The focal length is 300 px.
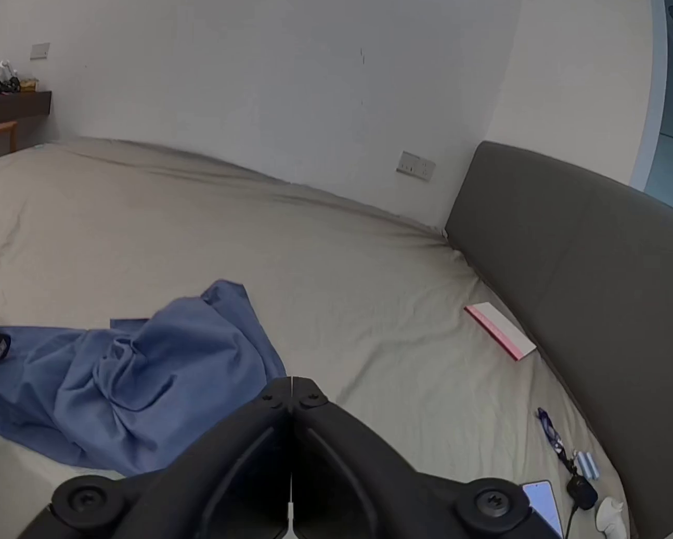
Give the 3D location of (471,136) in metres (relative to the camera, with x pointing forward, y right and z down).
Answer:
(1.246, 0.671, -0.622)

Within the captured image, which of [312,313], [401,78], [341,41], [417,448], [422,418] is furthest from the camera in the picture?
[401,78]

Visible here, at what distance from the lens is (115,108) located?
1.021 meters

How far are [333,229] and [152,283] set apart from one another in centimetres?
61.5

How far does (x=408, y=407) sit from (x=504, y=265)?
746 mm

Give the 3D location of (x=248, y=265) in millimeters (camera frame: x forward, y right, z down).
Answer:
(599, -183, -9)

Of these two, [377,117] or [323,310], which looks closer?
[323,310]

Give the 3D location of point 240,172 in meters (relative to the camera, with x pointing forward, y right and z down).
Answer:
(1.165, -0.406, -0.415)

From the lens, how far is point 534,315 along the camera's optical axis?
2.466ft

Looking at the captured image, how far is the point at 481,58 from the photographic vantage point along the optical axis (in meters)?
1.060

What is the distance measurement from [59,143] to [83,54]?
513 millimetres

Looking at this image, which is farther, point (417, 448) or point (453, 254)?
point (453, 254)

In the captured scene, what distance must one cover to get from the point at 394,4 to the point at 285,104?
695 mm

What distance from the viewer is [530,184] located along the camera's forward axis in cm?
86.8

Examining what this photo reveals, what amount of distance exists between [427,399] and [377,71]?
1242 millimetres

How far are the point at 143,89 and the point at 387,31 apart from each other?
1153mm

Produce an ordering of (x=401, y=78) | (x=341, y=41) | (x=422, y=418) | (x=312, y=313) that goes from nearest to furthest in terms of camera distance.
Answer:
1. (x=422, y=418)
2. (x=312, y=313)
3. (x=341, y=41)
4. (x=401, y=78)

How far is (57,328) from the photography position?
0.273 meters

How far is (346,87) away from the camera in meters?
1.118

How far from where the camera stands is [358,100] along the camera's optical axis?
114.9cm

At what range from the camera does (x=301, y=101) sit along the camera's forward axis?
113.2 centimetres

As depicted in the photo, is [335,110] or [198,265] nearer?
[198,265]

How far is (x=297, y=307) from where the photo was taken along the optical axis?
53.6cm
